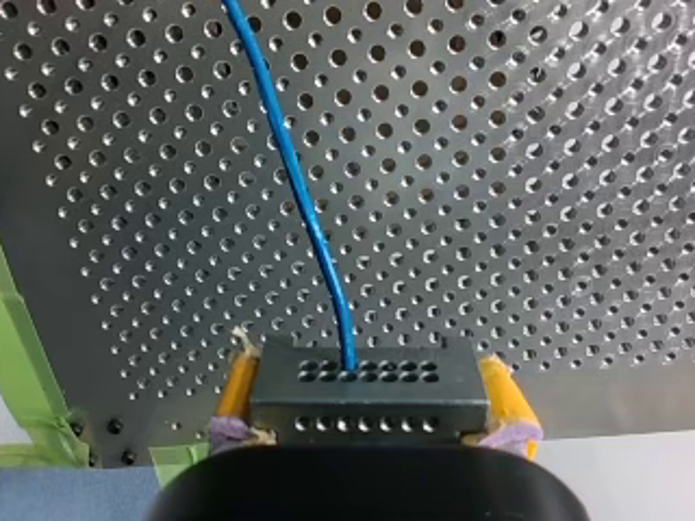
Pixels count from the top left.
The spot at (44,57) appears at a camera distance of 0.344 m.
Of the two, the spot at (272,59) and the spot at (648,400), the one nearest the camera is the spot at (272,59).
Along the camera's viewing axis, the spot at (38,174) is 0.376 m out.
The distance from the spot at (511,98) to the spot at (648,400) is 0.236 m.
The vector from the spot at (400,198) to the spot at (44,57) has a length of 0.201 m.
